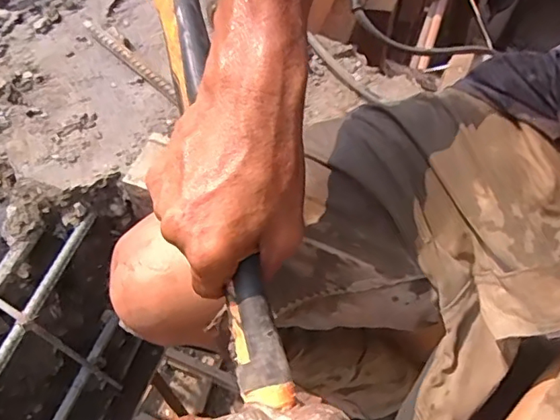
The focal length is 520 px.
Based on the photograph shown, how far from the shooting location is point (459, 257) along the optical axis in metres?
0.388

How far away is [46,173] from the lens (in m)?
0.532

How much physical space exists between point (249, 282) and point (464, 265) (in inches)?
6.88

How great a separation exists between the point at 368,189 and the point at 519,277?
4.68 inches

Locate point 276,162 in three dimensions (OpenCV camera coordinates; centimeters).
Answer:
(-0.3, -2.6, 28.6)

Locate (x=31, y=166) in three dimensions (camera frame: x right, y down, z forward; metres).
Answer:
(-0.266, -0.046, 0.535)

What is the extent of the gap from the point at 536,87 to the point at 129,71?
424mm

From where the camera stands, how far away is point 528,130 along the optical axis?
393 mm

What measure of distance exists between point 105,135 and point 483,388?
435 millimetres

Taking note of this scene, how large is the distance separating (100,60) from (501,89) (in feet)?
1.438

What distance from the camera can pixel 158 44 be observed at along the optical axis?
2.094ft

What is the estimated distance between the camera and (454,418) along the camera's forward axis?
384 mm

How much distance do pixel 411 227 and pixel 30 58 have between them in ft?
1.637

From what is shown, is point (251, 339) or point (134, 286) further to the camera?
point (134, 286)

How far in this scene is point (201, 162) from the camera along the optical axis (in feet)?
0.942

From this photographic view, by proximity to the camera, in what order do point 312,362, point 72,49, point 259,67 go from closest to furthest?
point 259,67 → point 312,362 → point 72,49

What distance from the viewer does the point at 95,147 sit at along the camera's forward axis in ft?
1.800

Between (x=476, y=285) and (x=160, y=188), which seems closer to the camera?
(x=160, y=188)

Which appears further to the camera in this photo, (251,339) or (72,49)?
(72,49)

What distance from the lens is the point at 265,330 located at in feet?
0.947

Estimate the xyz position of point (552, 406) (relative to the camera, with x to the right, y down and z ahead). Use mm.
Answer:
(165, 121, 326)

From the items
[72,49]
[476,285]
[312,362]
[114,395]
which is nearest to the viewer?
[476,285]

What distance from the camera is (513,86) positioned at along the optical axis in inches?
16.31
